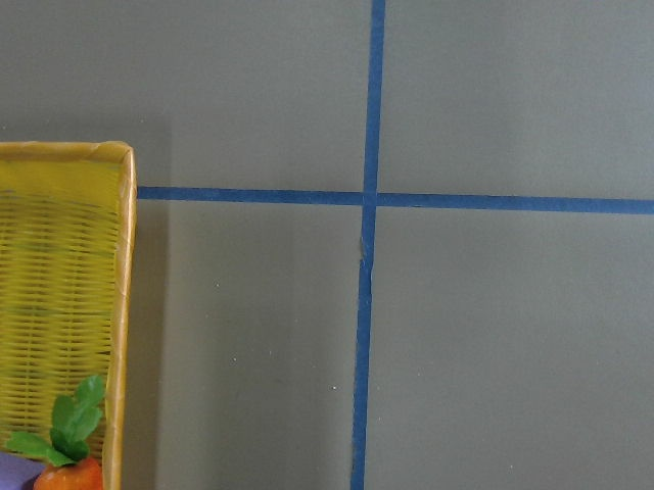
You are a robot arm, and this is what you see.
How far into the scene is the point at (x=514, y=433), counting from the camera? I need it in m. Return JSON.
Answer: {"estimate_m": 0.339}
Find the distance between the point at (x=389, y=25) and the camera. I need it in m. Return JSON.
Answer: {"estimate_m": 0.356}
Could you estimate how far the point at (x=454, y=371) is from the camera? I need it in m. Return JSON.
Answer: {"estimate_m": 0.344}
